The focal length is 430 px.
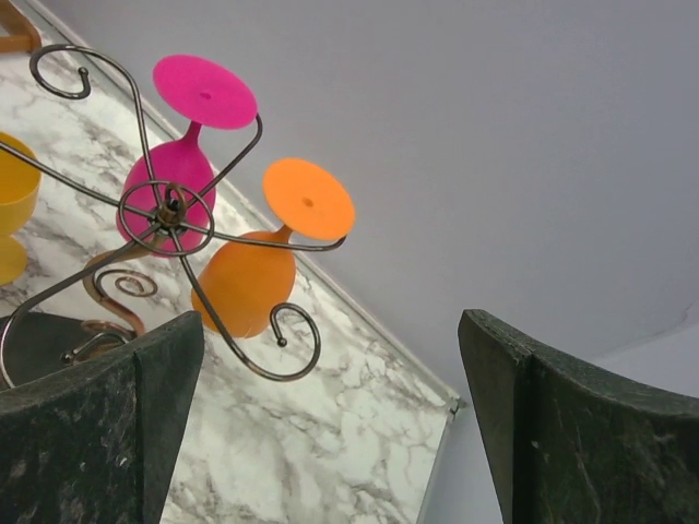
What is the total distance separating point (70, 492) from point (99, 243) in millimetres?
562

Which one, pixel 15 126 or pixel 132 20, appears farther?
pixel 132 20

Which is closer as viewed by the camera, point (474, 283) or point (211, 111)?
point (211, 111)

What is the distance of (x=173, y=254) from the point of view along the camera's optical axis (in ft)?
0.877

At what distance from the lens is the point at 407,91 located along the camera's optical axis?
1.798ft

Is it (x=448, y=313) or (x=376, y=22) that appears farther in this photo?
(x=448, y=313)

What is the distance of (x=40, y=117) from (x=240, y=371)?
45.6 centimetres

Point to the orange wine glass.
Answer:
(243,286)

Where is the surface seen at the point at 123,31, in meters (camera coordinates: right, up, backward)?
(-0.359, 0.367, -0.670)

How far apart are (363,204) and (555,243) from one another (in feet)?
0.920

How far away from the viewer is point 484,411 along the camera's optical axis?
12.5cm

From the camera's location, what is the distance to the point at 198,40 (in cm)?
62.7

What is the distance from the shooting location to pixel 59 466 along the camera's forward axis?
73mm

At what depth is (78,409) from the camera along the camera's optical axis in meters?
0.078

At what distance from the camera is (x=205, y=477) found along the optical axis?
19.49 inches

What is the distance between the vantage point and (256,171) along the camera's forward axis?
0.718 metres

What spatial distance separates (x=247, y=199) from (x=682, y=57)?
2.004 feet

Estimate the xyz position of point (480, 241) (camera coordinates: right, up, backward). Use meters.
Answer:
(0.186, 0.032, -0.623)
